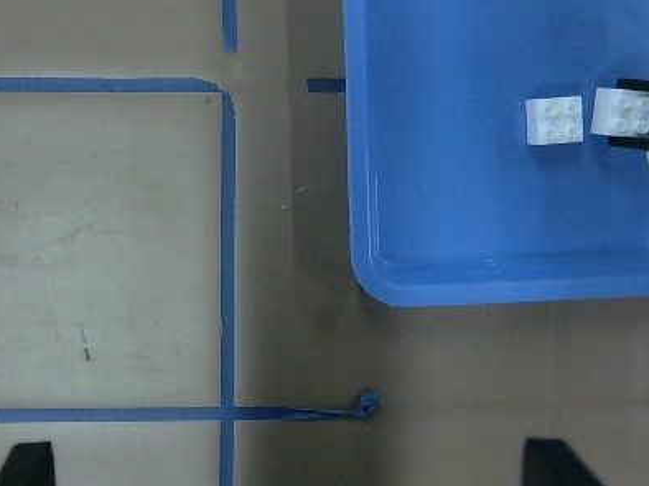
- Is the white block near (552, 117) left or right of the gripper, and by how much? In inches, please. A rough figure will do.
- 8 in to the right
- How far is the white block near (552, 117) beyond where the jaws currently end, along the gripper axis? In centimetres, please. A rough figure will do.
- 37 cm
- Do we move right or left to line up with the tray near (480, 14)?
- right
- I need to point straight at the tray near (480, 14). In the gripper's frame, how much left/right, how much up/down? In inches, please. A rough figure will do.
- 6 in to the right, then 5 in up
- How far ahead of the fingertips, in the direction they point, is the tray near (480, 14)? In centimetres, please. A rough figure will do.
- 40 cm
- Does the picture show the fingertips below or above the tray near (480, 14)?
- below
